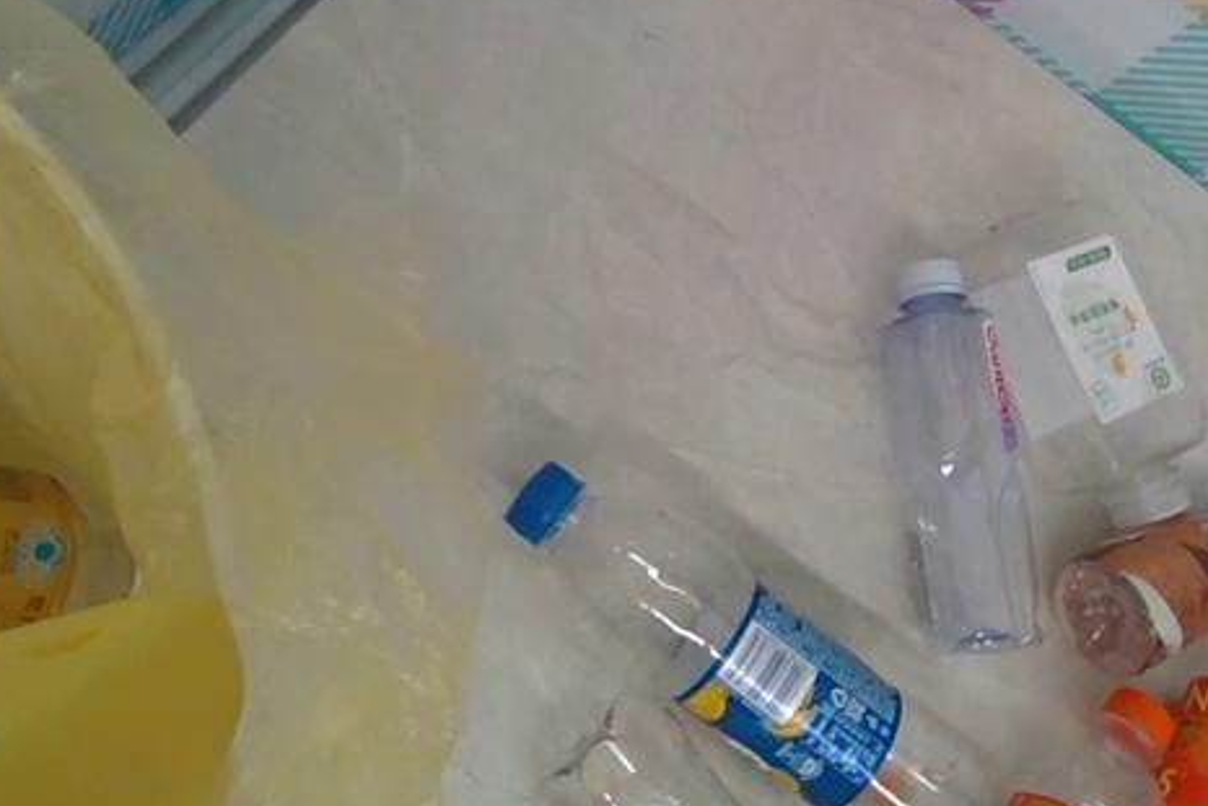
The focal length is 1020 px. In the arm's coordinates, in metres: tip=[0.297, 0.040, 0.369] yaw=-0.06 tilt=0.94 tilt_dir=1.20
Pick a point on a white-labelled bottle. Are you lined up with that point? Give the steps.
White-labelled bottle: pixel (1090, 345)
Going straight down, the gripper lands at: (395, 695)
Offset right in the image ≈ 0.305 m
Offset up in the image ≈ 0.160 m
Image right, in the arm's axes = (cos(yaw), sin(yaw)) = (cos(-0.06), sin(-0.06)) = (0.998, -0.060)
Image up, in the arm's axes = (-sin(yaw), cos(yaw)) = (0.060, 0.998)
Move = offset right · image right + offset up · image up = 0.305 · (0.998, -0.060) + 0.160 · (0.060, 0.998) = (0.314, 0.141) m
Goal = tip + move = (0.297, 0.040) + (0.314, 0.141) = (0.611, 0.181) m
Length of the move = √(0.314² + 0.141²) = 0.344 m
Lined up (within 0.02 m)? 0.344 ≥ 0.02, so no
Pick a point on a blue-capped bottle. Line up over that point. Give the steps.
Blue-capped bottle: pixel (753, 669)
Going straight down, the gripper lands at: (395, 695)
Offset right in the image ≈ 0.123 m
Offset up in the image ≈ 0.008 m
Image right, in the arm's axes = (cos(yaw), sin(yaw)) = (cos(-0.06), sin(-0.06)) = (0.998, -0.060)
Image up, in the arm's axes = (-sin(yaw), cos(yaw)) = (0.060, 0.998)
Move = offset right · image right + offset up · image up = 0.123 · (0.998, -0.060) + 0.008 · (0.060, 0.998) = (0.123, 0.001) m
Goal = tip + move = (0.297, 0.040) + (0.123, 0.001) = (0.420, 0.041) m
Length of the move = √(0.123² + 0.001²) = 0.123 m
Lined up already (within 0.02 m)? 0.123 ≥ 0.02, so no
